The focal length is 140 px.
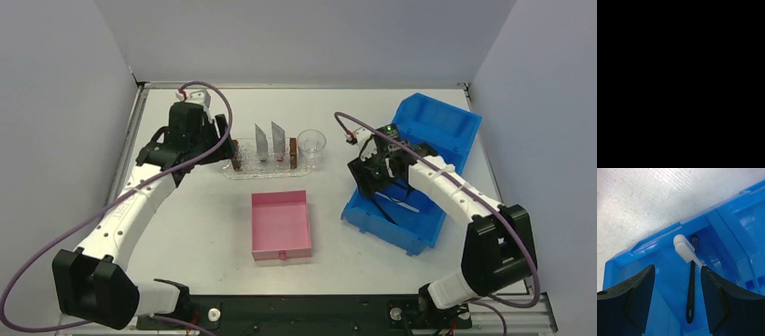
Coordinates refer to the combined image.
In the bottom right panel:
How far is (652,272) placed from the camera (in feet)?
0.44

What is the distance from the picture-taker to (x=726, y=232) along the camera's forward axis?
130 mm

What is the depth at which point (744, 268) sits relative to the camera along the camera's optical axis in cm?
11.5

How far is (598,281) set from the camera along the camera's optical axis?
252mm

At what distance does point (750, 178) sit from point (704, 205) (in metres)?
0.07

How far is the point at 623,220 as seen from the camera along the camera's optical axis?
0.21 meters

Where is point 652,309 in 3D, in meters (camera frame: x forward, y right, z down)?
(0.220, -0.046, 0.093)

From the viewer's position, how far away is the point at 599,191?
0.645 ft

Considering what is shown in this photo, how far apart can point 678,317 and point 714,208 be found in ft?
0.74

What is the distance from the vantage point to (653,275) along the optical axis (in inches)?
5.58

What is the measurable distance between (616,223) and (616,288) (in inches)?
6.27

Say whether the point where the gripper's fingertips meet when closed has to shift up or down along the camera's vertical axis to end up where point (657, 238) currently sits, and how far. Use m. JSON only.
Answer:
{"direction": "up", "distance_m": 0.034}

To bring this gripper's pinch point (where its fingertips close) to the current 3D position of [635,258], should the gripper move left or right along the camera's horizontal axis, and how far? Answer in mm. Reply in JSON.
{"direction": "left", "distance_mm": 53}

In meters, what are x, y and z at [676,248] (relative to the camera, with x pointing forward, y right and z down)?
(0.150, -0.005, -0.004)

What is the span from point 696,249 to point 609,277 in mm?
129

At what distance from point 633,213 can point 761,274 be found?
0.18m

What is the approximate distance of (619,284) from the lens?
9.2cm

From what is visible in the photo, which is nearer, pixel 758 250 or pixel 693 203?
pixel 758 250

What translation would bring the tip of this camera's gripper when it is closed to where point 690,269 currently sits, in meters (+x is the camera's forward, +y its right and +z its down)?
(0.090, 0.020, 0.012)

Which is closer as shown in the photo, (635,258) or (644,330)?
(644,330)

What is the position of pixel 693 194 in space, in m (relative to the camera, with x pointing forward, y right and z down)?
(0.198, 0.018, -0.084)

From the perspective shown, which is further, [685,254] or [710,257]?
[710,257]

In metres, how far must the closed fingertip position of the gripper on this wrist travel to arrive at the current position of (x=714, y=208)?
0.08

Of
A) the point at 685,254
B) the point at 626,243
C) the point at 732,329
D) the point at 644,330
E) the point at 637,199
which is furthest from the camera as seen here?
the point at 626,243

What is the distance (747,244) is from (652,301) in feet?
0.58

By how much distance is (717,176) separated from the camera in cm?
18.9

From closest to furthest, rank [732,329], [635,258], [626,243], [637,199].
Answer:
1. [732,329]
2. [635,258]
3. [637,199]
4. [626,243]
